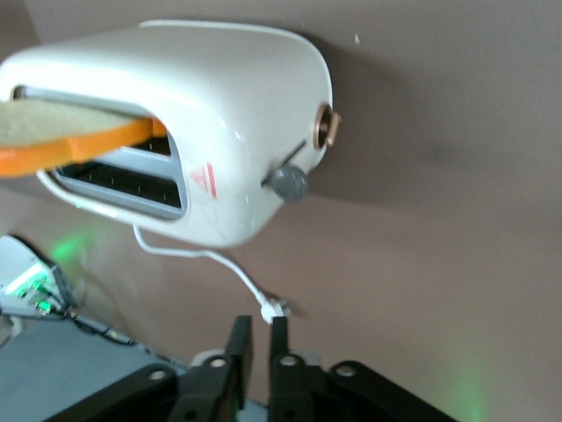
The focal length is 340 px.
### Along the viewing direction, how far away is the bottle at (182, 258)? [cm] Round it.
Not in frame.

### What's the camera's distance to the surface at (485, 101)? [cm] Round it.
27

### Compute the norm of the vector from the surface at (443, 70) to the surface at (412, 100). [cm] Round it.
3

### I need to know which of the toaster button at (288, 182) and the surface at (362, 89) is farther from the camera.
surface at (362, 89)

